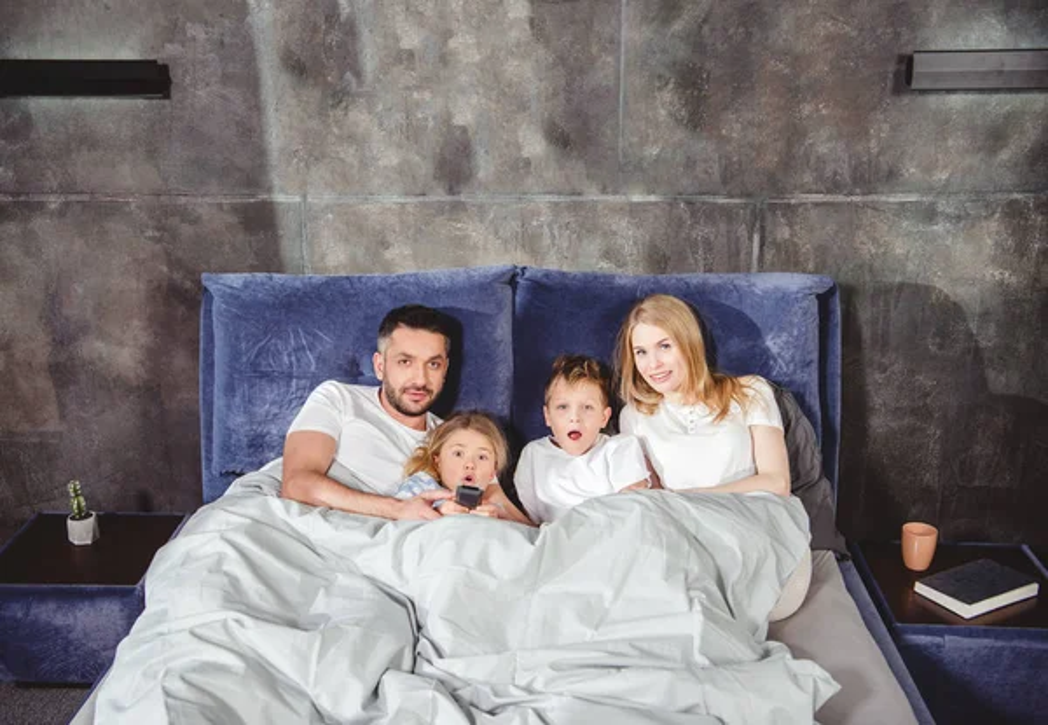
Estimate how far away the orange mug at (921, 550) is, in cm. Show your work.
Opposite edges: (919, 522), (919, 572)
Physical size ≈ 13.0 cm
Size in pixels = 572 - 522 = 50 px
Focal length ≈ 920 px
Depth = focal length * physical size / size in pixels = 920 * 13.0 / 50 = 239.2 cm
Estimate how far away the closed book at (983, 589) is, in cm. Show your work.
Opposite edges: (913, 588), (1038, 582)
Physical size ≈ 29.9 cm
Size in pixels = sqrt((1038 - 913)^2 + (588 - 582)^2) = 125 px
Depth = focal length * physical size / size in pixels = 920 * 29.9 / 125 = 220.1 cm
